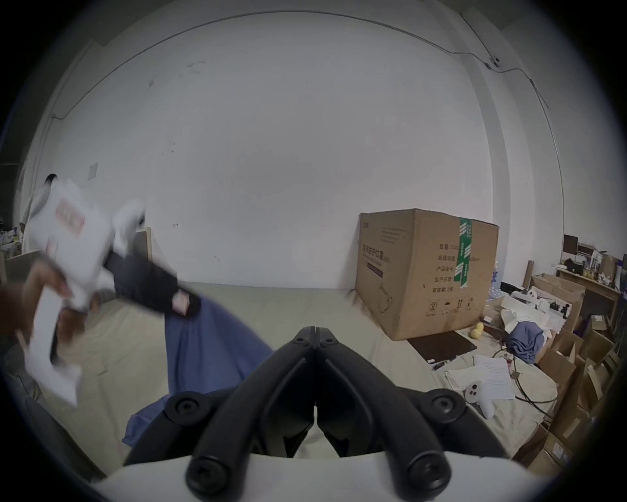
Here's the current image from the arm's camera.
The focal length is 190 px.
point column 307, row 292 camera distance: 110.6 centimetres
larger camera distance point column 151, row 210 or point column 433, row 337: Point column 151, row 210
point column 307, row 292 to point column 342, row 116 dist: 117.9 centimetres
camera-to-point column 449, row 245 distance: 57.1 centimetres
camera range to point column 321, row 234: 115.3 centimetres
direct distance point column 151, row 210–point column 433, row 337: 189.7 centimetres
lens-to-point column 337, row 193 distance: 111.7 centimetres
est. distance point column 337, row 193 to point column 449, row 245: 73.2 centimetres
